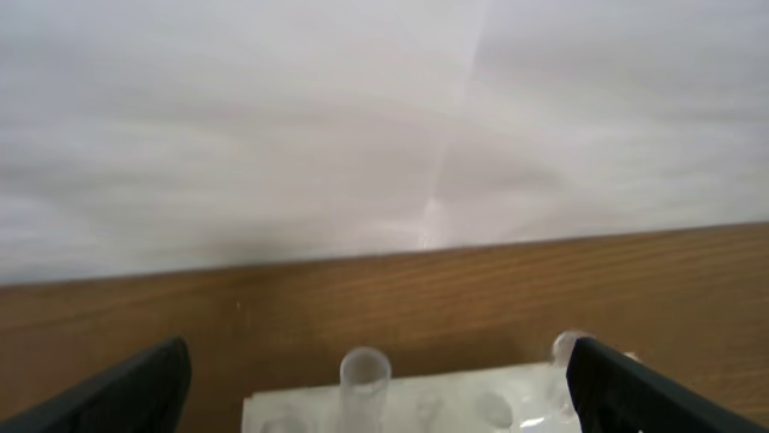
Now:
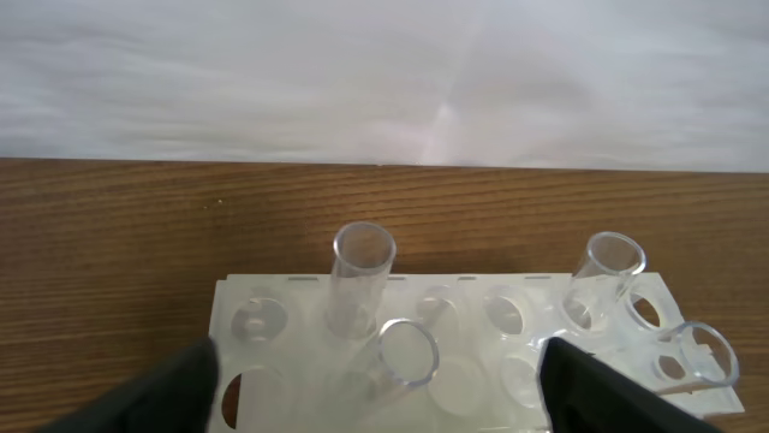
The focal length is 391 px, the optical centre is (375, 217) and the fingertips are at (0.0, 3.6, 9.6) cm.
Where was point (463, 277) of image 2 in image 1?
[454, 376]
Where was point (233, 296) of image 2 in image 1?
[259, 413]
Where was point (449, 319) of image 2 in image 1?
[446, 417]
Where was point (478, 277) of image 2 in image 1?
[468, 375]
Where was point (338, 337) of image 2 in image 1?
out of view
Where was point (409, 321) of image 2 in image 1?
[411, 421]
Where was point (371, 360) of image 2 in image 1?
out of view
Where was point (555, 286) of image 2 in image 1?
[537, 377]
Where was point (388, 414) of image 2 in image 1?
out of view
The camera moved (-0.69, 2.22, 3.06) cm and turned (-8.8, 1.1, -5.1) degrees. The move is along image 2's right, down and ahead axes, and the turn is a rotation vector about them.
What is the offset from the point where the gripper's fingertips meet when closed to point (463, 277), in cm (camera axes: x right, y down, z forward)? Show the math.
In image 1: (454, 376)
Lens distortion: small
Without the rotation = (454, 376) rotated by (8.8, -1.1, 5.1) degrees = (431, 315)
Shift in y = 315 − 277 = 38 px
Pixels from centre = 315 − 217 = 98 px
Depth = (focal length × move down − pixels from centre × move ahead) / shift = (391 × 2.22 − 98 × 3.06) / 38 = (868.02 − 299.88) / 38 = 568.14 / 38 = 15.0 cm
Right of the camera = (x − centre x) × depth / focal length = (463 − 375) × 15.0 / 391 = 3.4 cm
Down from the camera = (y − centre y) × depth / focal length = (277 − 217) × 15.0 / 391 = 2.3 cm
Offset = (right, down, depth) − fingertips = (3.4, 2.3, 15.0) − (0.0, 3.6, 9.6) = (3.4, -1.3, 5.4) cm
Between the fingers? no
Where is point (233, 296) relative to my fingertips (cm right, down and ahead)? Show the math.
In image 1: (259, 413)
Lens distortion: small
Without the rotation = (259, 413) rotated by (8.8, -1.1, 5.1) degrees = (244, 333)
Shift in y = 333 − 296 = 37 px
Pixels from centre = 333 − 217 = 116 px
Depth = (focal length × move down − pixels from centre × move ahead) / shift = (391 × 2.22 − 116 × 3.06) / 37 = (868.02 − 354.96) / 37 = 513.06 / 37 = 13.9 cm
Right of the camera = (x − centre x) × depth / focal length = (233 − 375) × 13.9 / 391 = -5.0 cm
Down from the camera = (y − centre y) × depth / focal length = (296 − 217) × 13.9 / 391 = 2.8 cm
Offset = (right, down, depth) − fingertips = (-5.0, 2.8, 13.9) − (0.0, 3.6, 9.6) = (-5.0, -0.8, 4.3) cm
Between the fingers? no
